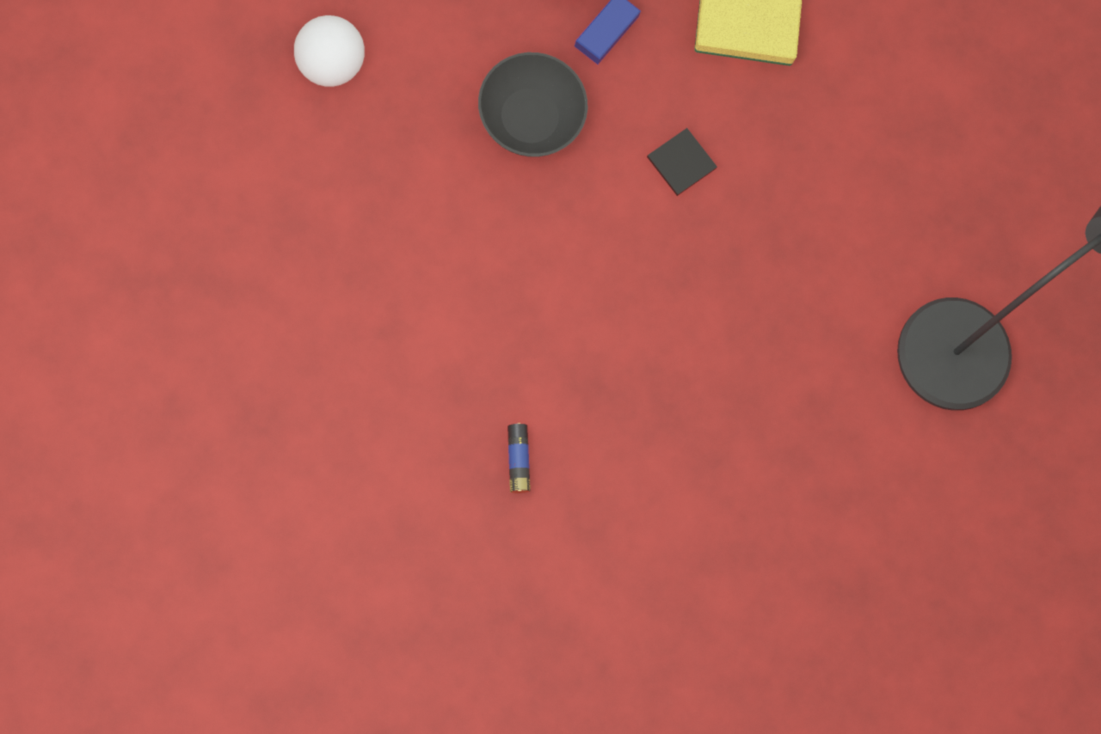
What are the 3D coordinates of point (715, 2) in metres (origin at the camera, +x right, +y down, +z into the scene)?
(0.180, -0.399, 2.355)

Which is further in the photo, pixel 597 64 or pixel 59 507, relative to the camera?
pixel 597 64

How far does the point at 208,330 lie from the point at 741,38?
0.657m

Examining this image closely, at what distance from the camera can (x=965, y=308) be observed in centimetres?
231.0

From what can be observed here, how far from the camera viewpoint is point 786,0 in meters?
2.363

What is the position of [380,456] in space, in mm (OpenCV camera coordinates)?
(-176, 93, 2233)

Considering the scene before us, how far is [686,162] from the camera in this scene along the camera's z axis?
7.644 ft

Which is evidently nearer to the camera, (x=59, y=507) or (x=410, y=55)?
(x=59, y=507)

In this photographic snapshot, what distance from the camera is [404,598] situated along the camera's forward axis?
2202 millimetres

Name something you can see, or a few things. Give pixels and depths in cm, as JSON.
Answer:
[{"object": "block", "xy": [606, 29], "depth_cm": 234.2}, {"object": "bowl", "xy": [532, 104], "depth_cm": 233.2}]

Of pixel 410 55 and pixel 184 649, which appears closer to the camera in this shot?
pixel 184 649

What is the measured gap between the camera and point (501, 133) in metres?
2.314

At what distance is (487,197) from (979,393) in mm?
564

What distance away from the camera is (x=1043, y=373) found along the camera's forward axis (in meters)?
2.321

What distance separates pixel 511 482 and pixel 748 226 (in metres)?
0.386

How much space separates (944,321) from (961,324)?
0.019m

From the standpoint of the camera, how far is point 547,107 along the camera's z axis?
2332 mm

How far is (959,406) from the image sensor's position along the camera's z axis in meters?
2.287
